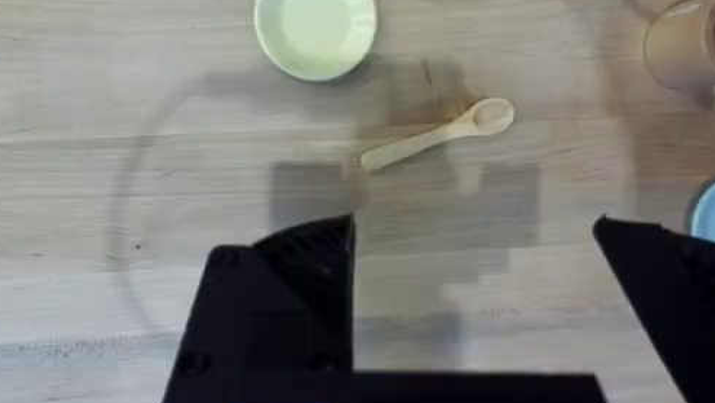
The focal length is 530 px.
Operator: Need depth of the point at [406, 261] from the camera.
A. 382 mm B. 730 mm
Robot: A
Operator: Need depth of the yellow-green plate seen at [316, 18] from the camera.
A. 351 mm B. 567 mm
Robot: A
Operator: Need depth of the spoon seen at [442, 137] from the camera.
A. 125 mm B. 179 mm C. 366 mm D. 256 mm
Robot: C
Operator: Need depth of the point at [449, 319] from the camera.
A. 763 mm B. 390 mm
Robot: B
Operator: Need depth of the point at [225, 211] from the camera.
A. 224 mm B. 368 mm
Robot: B
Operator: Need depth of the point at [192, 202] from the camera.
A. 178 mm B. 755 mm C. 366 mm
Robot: C
